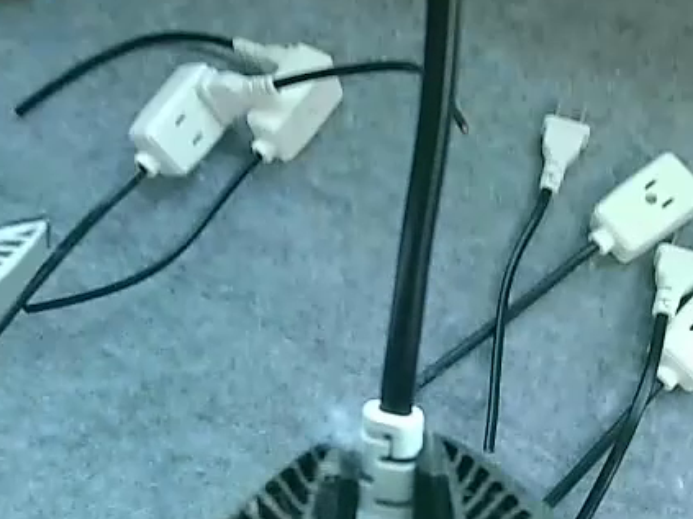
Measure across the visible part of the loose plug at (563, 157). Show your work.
Physical size ≈ 3.3 cm
Endpoints: (561, 186), (567, 117)
Size in pixels = sqrt((567 - 561)^2 + (186 - 117)^2) = 69 px
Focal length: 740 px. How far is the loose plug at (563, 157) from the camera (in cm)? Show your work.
Depth = focal length * physical size / size in pixels = 740 * 3.3 / 69 = 35.4 cm
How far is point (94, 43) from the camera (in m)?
0.388
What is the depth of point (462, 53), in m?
0.388
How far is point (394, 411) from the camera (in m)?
0.123
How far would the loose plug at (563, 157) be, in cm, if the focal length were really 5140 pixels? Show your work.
Depth = focal length * physical size / size in pixels = 5140 * 3.3 / 69 = 245.8 cm
